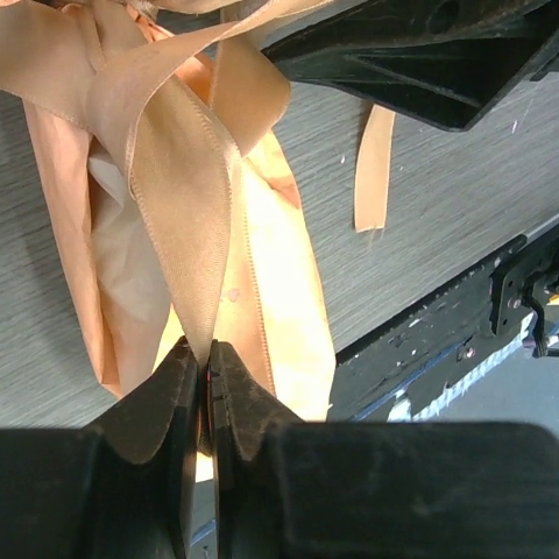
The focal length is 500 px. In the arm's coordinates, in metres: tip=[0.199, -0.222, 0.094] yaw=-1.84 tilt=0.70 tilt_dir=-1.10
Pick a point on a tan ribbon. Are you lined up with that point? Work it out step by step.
Tan ribbon: at (184, 175)
Going straight down, the gripper lands at: (100, 257)
Offset right in the image ≈ -0.006 m, after correcting for the viewing angle (in raw pixels, the point is right of the landing spot)
Offset up in the image ≈ 0.050 m
Image right, in the arm's axes = (cos(yaw), sin(yaw)) = (cos(-1.84), sin(-1.84)) = (-0.266, -0.964)
Image up, in the arm's axes = (-sin(yaw), cos(yaw)) = (0.964, -0.266)
Move = offset right · image right + offset up · image up = -0.006 · (-0.266, -0.964) + 0.050 · (0.964, -0.266) = (0.050, -0.008) m
Target = tip + move = (0.199, -0.222) + (0.050, -0.008) = (0.249, -0.230) m
Length of the move = √(0.050² + (-0.008)²) = 0.051 m
Lined up (within 0.02 m)? 0.051 ≥ 0.02, so no
